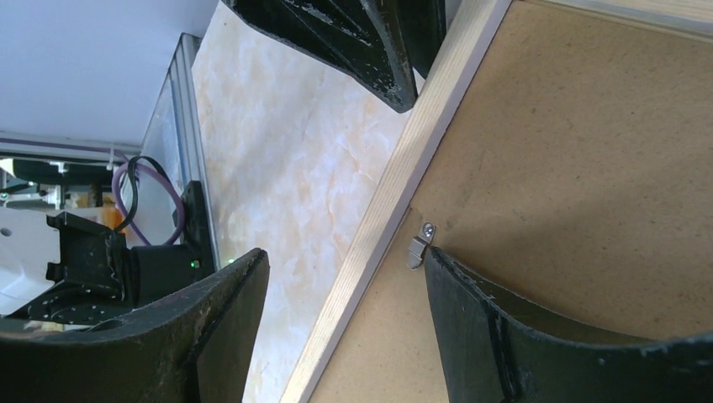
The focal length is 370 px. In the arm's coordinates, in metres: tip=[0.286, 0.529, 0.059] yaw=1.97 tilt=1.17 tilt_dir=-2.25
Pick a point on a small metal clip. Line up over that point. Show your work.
Small metal clip: at (422, 241)
Spot straight below the gripper: (393, 251)
Gap right in the picture ≈ 0.017 m
Gap up in the picture ≈ 0.005 m
Picture right, in the arm's axes = (cos(yaw), sin(yaw)) = (cos(1.97), sin(1.97)) = (-0.389, 0.921)
Picture up, in the arm's axes = (-sin(yaw), cos(yaw)) = (-0.921, -0.389)
Move = gap right × picture right + gap up × picture up = 0.017 × (-0.389, 0.921) + 0.005 × (-0.921, -0.389) = (-0.011, 0.014) m
Target = tip + move = (0.286, 0.529) + (-0.011, 0.014) = (0.275, 0.543) m
Distance to move = √((-0.011)² + 0.014²) = 0.018 m
Lined up to begin with (within 0.02 m)? 0.018 < 0.02, so yes
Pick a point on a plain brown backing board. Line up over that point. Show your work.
Plain brown backing board: at (562, 196)
Spot straight below the gripper: (393, 251)
Gap right in the picture ≈ 0.074 m
Gap up in the picture ≈ 0.020 m
Picture right, in the arm's axes = (cos(yaw), sin(yaw)) = (cos(1.97), sin(1.97)) = (-0.389, 0.921)
Picture up, in the arm's axes = (-sin(yaw), cos(yaw)) = (-0.921, -0.389)
Move = gap right × picture right + gap up × picture up = 0.074 × (-0.389, 0.921) + 0.020 × (-0.921, -0.389) = (-0.047, 0.060) m
Target = tip + move = (0.286, 0.529) + (-0.047, 0.060) = (0.239, 0.589) m
Distance to move = √((-0.047)² + 0.060²) = 0.076 m
Lined up to begin with (within 0.02 m)? 0.076 ≥ 0.02, so no
